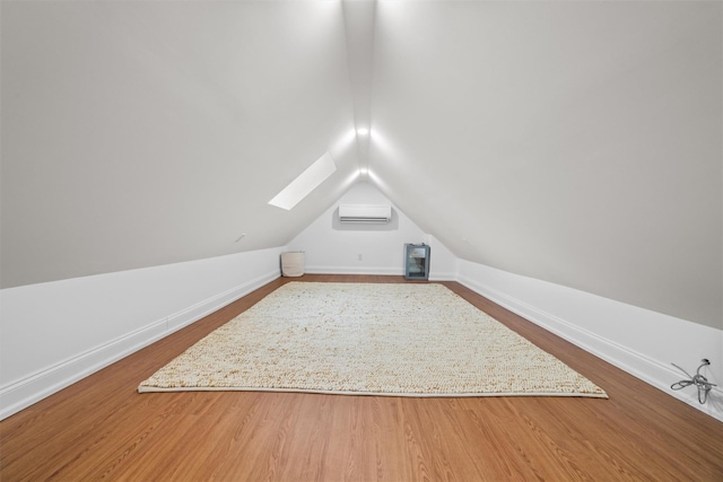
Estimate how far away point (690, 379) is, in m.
1.428
